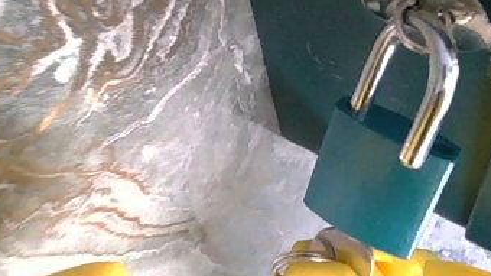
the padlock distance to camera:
10.4 centimeters
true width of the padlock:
2.4 centimeters
